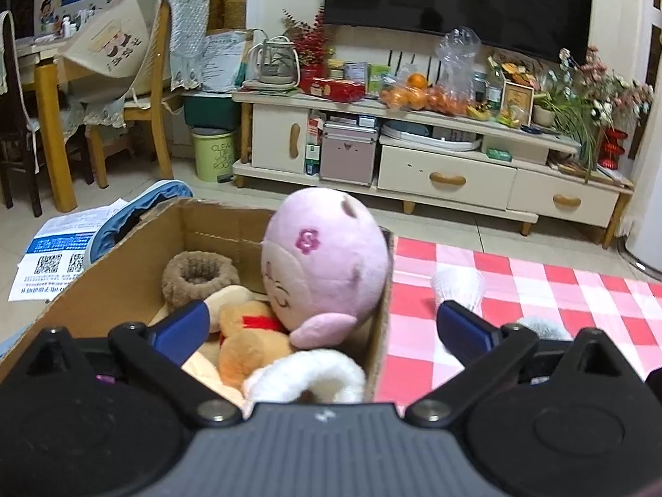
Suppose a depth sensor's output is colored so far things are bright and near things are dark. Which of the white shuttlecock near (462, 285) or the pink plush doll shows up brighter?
The white shuttlecock
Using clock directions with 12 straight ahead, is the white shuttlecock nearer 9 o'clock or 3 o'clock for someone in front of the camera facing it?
9 o'clock
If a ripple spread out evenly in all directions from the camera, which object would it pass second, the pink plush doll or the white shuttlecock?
The white shuttlecock
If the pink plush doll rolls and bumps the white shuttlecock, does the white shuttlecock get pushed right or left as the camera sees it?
Right
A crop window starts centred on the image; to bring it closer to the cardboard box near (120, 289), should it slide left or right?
Left
